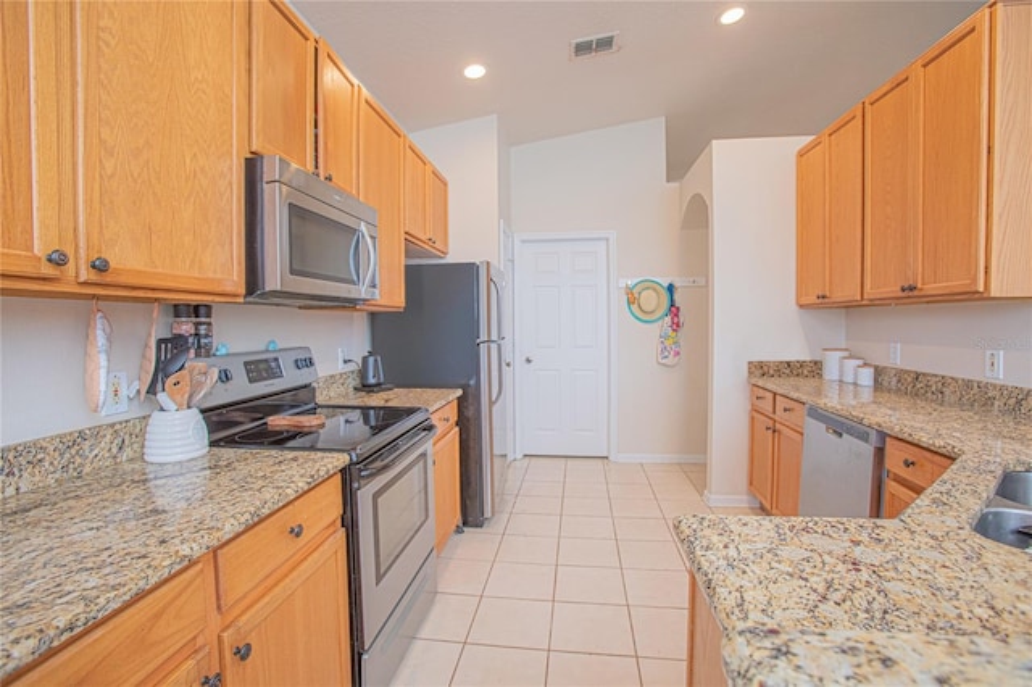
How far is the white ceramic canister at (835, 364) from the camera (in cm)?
284.8
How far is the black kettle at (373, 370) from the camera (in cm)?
257.6
